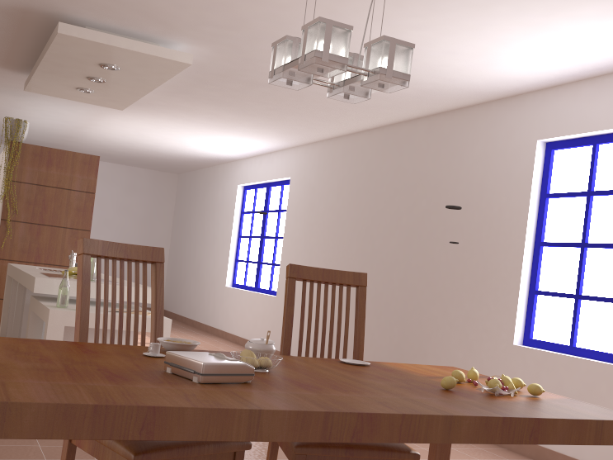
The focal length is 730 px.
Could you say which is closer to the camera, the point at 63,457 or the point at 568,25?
the point at 63,457

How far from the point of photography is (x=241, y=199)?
10.3 metres

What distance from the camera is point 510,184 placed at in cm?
537

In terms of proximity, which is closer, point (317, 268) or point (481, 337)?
point (317, 268)

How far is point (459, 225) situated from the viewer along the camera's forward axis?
5818 millimetres

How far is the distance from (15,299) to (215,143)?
12.4 feet

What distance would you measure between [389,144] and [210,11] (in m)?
2.90

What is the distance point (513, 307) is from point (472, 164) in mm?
1230

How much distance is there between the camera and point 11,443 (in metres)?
3.60

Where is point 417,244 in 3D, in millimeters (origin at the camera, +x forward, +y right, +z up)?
(6272, 947, -129)

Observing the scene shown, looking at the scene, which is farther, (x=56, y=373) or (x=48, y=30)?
(x=48, y=30)

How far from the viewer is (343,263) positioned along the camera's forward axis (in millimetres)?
7354

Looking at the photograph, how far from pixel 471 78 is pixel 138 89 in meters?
2.67

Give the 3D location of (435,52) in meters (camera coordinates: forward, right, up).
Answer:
(4.67, 0.80, 1.11)

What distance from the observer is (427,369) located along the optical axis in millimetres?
2640

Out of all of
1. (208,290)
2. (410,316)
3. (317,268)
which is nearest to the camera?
(317,268)

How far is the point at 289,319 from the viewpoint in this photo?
2806 millimetres

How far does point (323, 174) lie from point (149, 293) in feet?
11.5

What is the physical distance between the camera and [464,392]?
2.15 meters

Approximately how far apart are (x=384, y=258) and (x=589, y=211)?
224 cm

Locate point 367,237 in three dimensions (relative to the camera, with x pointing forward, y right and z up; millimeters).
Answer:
(7015, 582, -73)

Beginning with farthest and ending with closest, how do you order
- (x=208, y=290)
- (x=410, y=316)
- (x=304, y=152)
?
(x=208, y=290)
(x=304, y=152)
(x=410, y=316)

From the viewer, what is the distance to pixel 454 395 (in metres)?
2.06
